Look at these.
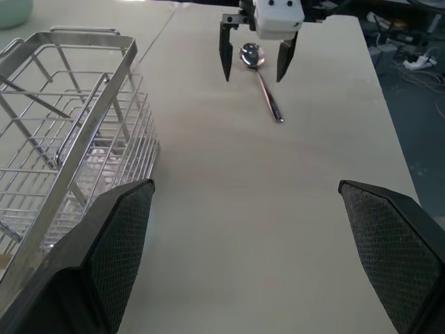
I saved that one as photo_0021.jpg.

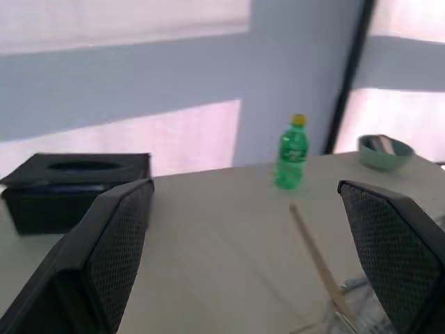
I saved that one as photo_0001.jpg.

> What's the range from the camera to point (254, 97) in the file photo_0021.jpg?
approximately 15.5 inches
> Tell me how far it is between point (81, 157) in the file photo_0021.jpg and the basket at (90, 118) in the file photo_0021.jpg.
approximately 1.1 inches
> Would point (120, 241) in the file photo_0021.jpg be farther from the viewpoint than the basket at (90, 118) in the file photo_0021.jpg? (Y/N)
N
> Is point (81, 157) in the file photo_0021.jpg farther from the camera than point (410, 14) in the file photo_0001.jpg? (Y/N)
N
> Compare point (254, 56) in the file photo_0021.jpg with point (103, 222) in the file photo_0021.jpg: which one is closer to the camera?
point (103, 222) in the file photo_0021.jpg
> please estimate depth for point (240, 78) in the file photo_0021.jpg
approximately 16.6 inches
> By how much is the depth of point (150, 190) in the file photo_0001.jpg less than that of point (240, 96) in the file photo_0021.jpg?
11.5 inches
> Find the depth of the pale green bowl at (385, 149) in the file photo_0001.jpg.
approximately 28.6 inches
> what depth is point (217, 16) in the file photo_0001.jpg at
approximately 27.9 inches
